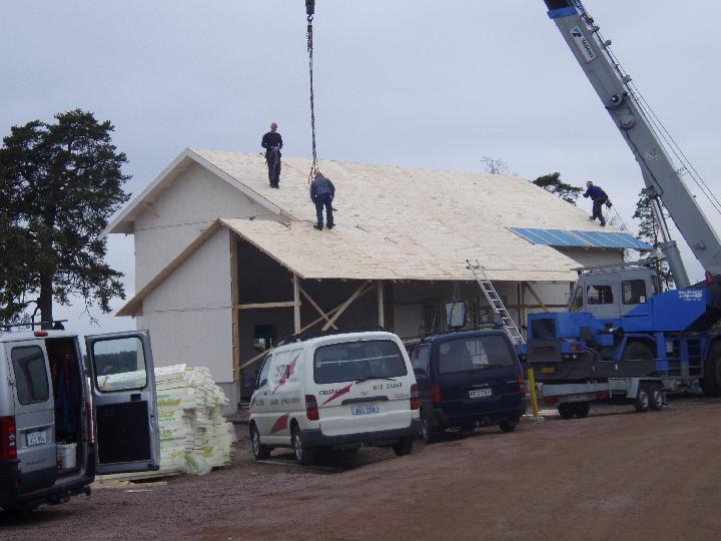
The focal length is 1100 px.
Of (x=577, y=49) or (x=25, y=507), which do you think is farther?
(x=577, y=49)

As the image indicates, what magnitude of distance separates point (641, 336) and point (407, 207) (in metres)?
12.0

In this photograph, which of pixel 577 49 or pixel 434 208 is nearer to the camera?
pixel 577 49

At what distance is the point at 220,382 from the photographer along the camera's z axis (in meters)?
27.3

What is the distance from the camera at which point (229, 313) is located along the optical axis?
27.4 metres

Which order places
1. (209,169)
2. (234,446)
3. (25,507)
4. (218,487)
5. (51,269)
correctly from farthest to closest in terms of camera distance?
1. (51,269)
2. (209,169)
3. (234,446)
4. (218,487)
5. (25,507)

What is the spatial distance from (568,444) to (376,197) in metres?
19.1

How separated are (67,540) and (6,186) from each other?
35981 mm

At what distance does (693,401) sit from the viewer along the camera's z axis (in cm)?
2381

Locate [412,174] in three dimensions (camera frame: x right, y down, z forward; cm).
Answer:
(182, -338, 3878)

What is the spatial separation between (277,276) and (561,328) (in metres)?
11.8

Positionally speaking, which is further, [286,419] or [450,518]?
[286,419]

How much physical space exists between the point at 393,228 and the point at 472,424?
13.7 meters

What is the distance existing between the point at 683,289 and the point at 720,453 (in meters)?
10.5

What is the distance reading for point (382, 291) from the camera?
27.6 m

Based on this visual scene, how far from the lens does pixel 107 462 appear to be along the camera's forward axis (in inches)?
506

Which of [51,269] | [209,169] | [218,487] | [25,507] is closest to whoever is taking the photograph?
[25,507]

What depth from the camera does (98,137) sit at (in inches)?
1855

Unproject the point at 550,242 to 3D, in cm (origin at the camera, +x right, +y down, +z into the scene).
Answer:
(612, -89, 3538)

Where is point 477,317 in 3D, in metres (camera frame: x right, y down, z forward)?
(3.60, 1.44, 33.91)

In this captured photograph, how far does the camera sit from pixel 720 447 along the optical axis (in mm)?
14172

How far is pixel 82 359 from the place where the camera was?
41.7 feet

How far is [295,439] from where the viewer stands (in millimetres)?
16219
